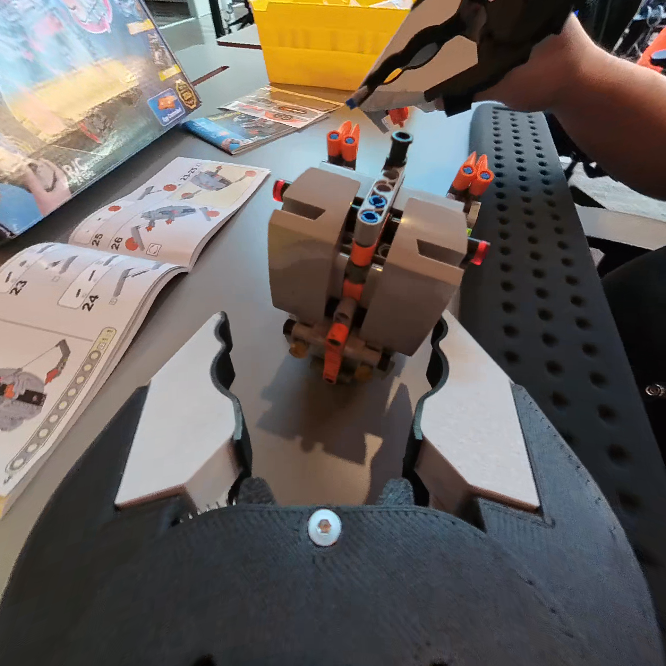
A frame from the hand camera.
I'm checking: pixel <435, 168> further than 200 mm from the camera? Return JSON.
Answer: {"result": true}
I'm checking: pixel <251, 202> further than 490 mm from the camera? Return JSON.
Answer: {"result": false}
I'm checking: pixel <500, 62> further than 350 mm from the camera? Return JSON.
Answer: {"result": false}
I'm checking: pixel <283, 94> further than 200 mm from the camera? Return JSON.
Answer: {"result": true}
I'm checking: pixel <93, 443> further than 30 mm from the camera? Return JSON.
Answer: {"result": true}
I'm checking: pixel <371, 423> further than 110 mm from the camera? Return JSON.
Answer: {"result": true}
